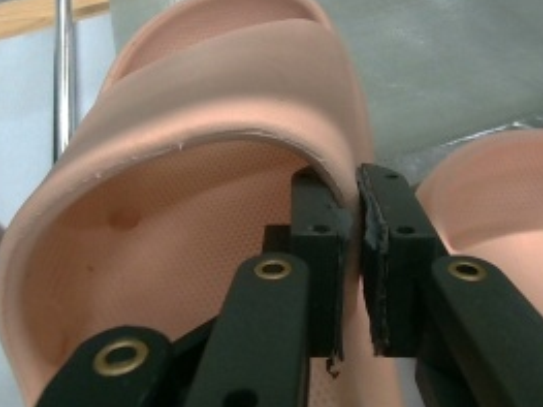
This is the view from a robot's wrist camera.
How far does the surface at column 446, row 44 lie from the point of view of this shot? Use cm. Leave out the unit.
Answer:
23.6
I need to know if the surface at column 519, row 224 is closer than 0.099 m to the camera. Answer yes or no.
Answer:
no
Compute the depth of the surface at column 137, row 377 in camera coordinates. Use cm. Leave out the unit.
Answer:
5.7
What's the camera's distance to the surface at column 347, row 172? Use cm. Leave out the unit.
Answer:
10.2
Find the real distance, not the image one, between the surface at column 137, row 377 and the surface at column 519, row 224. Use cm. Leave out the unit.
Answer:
13.8
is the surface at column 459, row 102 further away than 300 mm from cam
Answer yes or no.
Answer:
no
